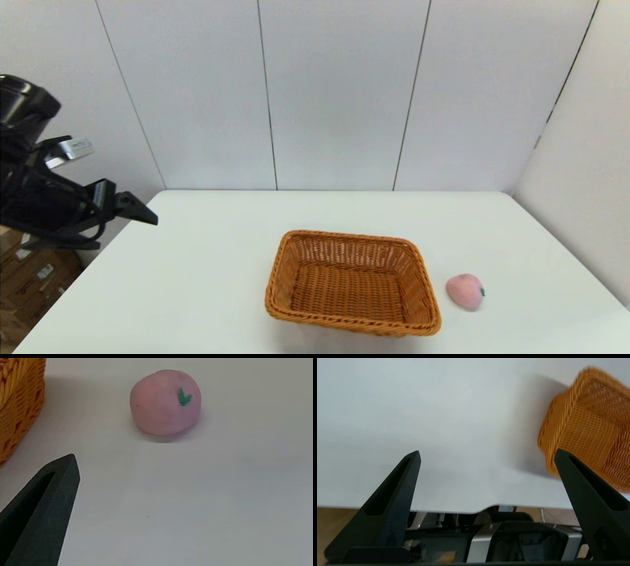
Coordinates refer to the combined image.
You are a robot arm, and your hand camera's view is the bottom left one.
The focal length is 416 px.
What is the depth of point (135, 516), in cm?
30.3
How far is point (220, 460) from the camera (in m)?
0.35
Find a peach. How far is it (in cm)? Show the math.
Position in the image: (165, 402)
Endpoints: (129, 404), (201, 404)
Size in the image = 201 - 129 = 72 px
Actual size ≈ 6.2 cm
Distance from the camera = focal length · actual size / size in the image = 416 · 6.2 / 72 = 35.8 cm
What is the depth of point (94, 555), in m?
0.28
